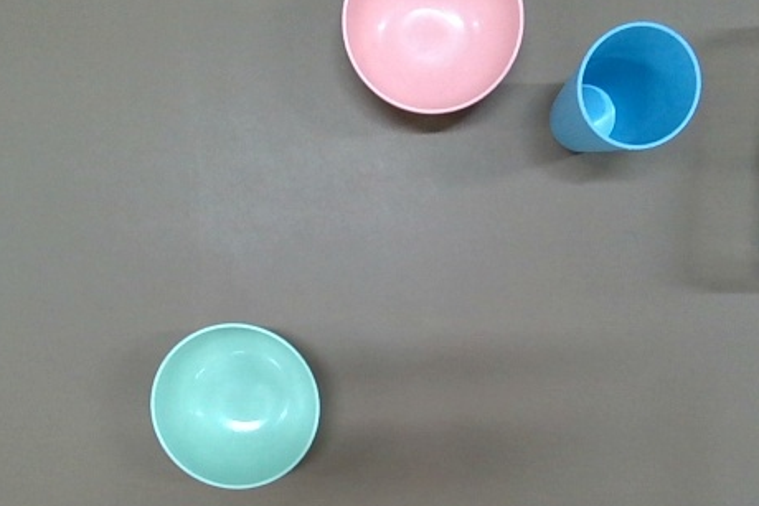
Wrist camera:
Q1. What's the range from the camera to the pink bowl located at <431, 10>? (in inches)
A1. It's 20.1 inches away.

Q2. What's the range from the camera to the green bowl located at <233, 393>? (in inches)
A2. It's 22.0 inches away.

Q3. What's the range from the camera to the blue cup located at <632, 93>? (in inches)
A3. It's 19.6 inches away.

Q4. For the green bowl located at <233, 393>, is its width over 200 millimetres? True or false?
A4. false

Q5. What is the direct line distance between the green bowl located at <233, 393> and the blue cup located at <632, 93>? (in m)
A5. Looks like 0.409 metres.

